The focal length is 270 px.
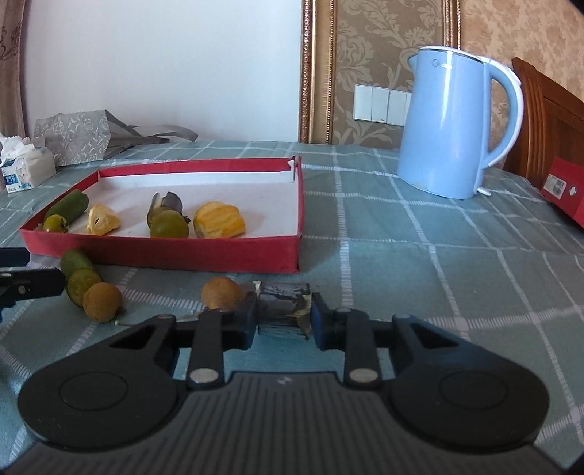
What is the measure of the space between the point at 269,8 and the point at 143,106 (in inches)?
19.50

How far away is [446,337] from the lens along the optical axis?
6.7cm

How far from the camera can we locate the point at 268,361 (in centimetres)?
14.6

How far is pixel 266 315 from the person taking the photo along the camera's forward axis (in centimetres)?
13.4

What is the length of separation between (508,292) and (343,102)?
566 millimetres

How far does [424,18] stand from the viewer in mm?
457

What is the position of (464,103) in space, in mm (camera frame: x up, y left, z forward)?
(188, -267, 303)

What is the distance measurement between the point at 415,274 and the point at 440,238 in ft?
0.26

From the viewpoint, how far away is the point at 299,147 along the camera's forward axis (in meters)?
0.57

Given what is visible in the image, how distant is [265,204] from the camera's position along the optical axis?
1.021 feet

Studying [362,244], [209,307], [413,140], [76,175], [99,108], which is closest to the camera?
[209,307]

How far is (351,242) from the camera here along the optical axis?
0.842 feet

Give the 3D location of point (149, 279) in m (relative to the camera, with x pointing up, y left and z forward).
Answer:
(-0.040, 0.110, 0.204)

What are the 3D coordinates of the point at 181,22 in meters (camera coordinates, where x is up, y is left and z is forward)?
(0.624, 0.304, 0.594)

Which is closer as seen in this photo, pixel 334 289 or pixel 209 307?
pixel 209 307

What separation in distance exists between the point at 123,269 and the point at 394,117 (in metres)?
0.66

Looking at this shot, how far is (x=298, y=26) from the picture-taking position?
23.20 inches

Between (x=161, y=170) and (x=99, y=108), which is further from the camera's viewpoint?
(x=99, y=108)

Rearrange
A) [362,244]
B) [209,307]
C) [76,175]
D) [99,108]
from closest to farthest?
[209,307]
[362,244]
[76,175]
[99,108]

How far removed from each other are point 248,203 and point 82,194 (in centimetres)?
22.9

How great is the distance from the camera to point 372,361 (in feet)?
0.21

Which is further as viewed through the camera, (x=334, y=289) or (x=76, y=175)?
(x=76, y=175)

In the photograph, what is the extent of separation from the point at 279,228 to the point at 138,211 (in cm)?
17.5
